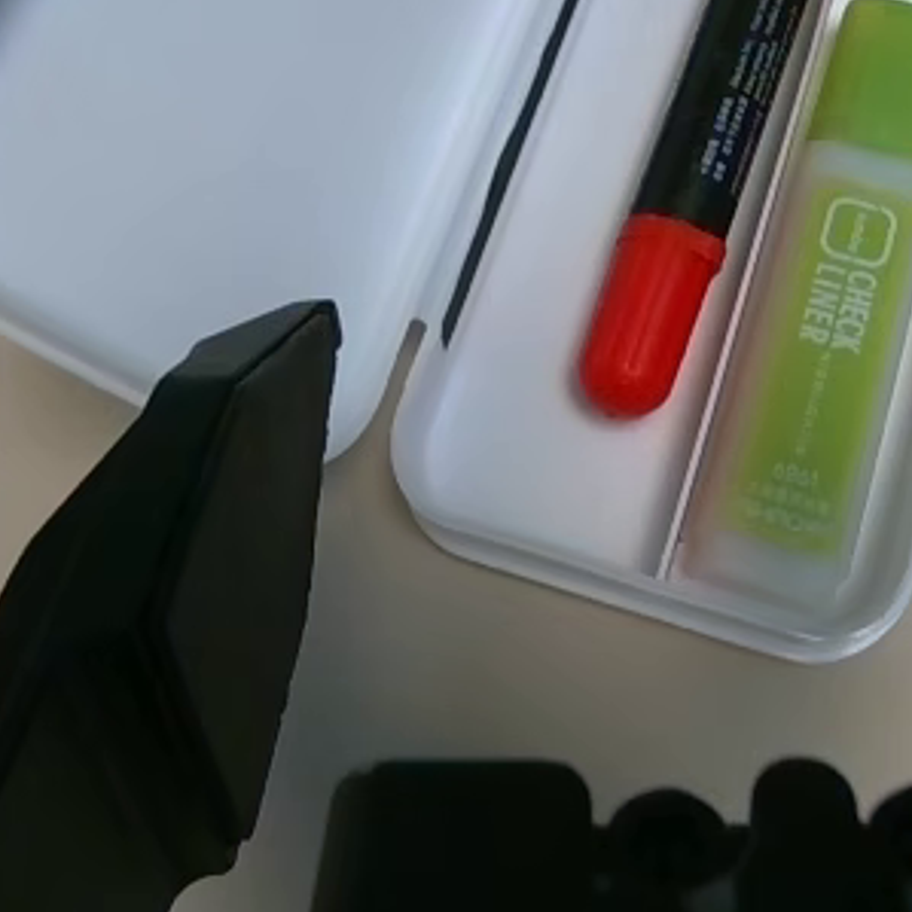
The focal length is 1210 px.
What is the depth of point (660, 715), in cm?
18.3
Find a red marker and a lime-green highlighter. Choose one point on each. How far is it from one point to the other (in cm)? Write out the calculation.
Red marker: pixel (669, 254), depth ≈ 20.2 cm
Lime-green highlighter: pixel (825, 318), depth ≈ 19.9 cm
Offset across the image ≈ 2.8 cm
Depth offset = 20.2 - 19.9 = 0.3 cm
Straight-line distance = √(offset across the image² + depth offset²) = √(2.8² + 0.3²) = 2.8 cm
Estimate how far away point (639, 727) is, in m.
0.183
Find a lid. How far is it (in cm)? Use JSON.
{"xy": [202, 74], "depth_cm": 16.8}
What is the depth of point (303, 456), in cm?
10.9
